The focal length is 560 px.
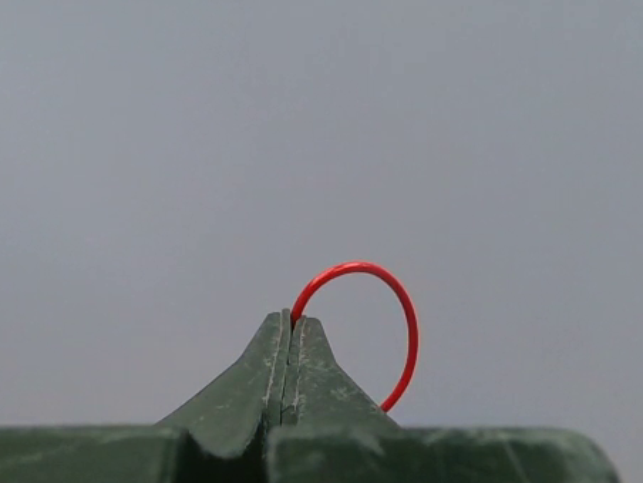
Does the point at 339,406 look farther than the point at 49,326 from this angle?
No

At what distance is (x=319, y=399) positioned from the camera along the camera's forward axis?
3.46 inches

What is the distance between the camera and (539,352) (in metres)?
0.633

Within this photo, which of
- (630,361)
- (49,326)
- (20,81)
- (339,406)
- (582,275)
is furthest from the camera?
(630,361)

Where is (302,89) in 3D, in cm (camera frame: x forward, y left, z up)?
(51.7, 1.8, 14.0)

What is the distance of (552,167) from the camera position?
568 millimetres

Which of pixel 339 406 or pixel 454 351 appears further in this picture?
pixel 454 351

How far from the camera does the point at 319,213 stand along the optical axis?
1.821 feet

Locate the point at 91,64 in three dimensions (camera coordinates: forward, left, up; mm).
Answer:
(488, 201, 154)

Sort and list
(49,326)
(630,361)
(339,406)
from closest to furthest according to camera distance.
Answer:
(339,406) → (49,326) → (630,361)

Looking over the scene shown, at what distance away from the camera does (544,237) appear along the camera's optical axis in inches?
23.24

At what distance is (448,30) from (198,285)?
341 millimetres

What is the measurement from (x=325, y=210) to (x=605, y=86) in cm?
29.9

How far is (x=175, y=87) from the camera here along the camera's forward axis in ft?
1.650

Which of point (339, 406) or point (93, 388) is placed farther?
point (93, 388)

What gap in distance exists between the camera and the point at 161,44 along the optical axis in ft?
1.609

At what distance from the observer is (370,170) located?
1.796 ft

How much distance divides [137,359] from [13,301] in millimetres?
134

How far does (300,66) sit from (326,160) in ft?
0.292

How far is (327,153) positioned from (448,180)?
0.125m

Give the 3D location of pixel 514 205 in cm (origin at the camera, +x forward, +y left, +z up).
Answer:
(57.6, -19.8, 3.6)

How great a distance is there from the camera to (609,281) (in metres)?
0.615

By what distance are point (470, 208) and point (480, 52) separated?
0.150 m
